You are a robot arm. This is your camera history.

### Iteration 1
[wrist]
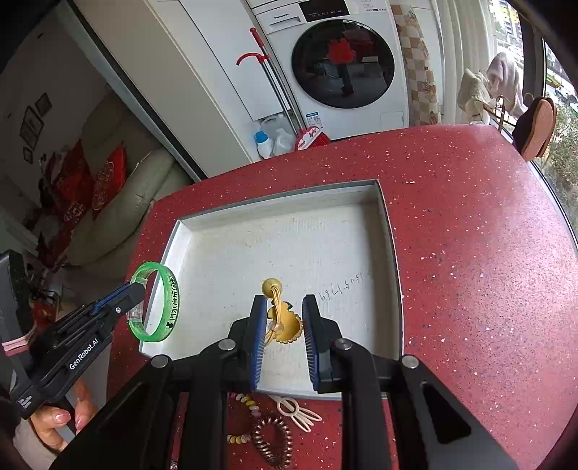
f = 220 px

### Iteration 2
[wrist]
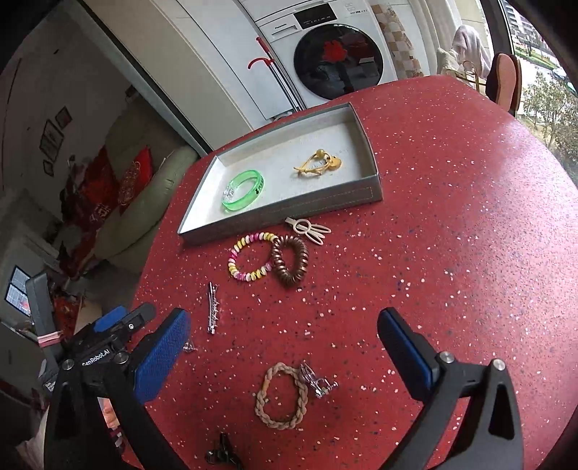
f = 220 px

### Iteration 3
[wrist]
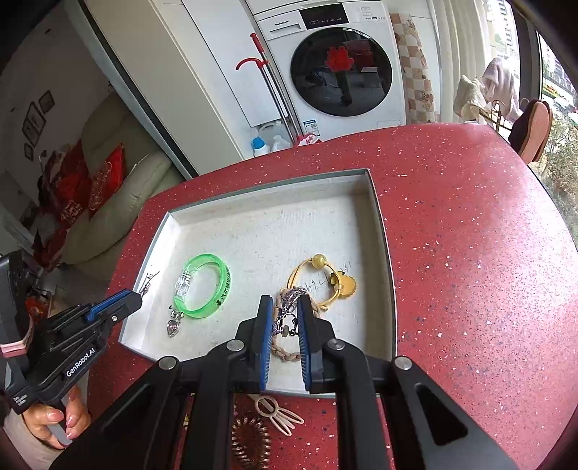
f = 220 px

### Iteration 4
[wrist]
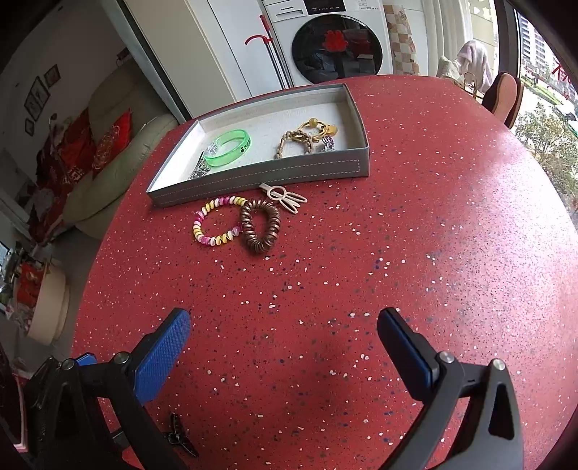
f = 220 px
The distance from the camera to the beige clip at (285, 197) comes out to 22.3 cm.
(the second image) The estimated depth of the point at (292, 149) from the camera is 35.5 cm.
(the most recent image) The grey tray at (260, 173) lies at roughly 22.5 cm from the camera.
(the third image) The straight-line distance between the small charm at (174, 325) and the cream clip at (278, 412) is 15.0 cm.
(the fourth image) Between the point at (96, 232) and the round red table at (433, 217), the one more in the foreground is the round red table at (433, 217).
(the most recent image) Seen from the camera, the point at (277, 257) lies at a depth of 19.4 cm.
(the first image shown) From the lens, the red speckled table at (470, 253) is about 17.1 cm away.
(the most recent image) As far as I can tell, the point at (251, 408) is 13.3 cm from the camera.
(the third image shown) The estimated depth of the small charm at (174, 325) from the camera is 22.2 cm.
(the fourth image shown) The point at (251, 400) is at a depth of 13.6 cm.
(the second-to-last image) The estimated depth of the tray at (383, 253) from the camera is 17.2 cm.
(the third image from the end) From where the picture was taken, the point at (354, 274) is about 19.4 cm away.
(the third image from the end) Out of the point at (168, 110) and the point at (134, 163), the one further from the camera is the point at (134, 163).
